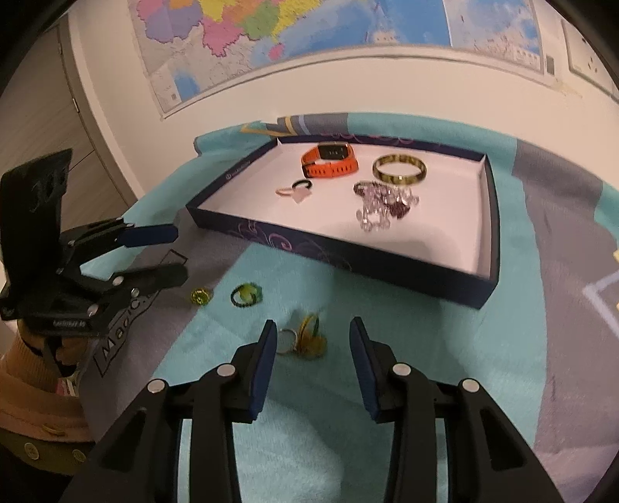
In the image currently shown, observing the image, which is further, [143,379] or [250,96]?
[250,96]

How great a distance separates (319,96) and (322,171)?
18.7 cm

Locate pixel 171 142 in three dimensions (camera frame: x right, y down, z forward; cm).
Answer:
(-47.3, -42.2, 62.1)

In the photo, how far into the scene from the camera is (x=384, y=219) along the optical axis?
0.629 feet

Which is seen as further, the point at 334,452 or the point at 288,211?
the point at 288,211

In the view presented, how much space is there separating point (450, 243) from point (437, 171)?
0.114 m

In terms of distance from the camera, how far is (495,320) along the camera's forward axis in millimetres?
115

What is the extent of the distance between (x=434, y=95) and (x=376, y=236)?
24.3cm

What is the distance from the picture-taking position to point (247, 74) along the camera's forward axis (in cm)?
33.2

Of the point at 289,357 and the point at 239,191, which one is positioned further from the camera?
the point at 239,191

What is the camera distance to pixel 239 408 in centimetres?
6.2

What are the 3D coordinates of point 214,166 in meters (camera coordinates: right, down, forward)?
(-0.183, -0.192, 0.396)

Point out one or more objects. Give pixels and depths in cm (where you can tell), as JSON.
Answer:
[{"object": "dark blue tray", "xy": [348, 251], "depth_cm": 15.1}, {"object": "gold-green ring", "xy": [201, 296]}, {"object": "green-black ring", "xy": [246, 295]}]

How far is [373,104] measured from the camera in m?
0.286

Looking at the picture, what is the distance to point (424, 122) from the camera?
255 millimetres

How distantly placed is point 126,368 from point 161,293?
3.30 inches

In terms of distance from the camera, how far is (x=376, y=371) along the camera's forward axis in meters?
0.078

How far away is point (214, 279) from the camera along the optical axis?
0.195 meters
